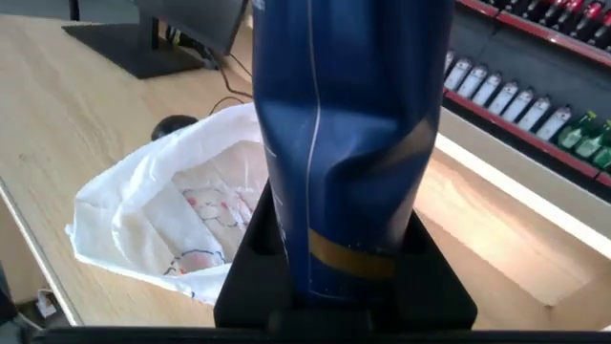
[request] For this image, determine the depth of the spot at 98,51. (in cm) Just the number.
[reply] 64.6
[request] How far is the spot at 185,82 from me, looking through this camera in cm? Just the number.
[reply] 66.1
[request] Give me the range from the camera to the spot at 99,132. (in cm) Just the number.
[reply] 47.1
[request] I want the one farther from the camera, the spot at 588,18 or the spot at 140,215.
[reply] spot at 588,18
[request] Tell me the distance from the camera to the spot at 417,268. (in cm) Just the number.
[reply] 7.6
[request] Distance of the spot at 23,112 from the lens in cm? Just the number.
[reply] 45.5
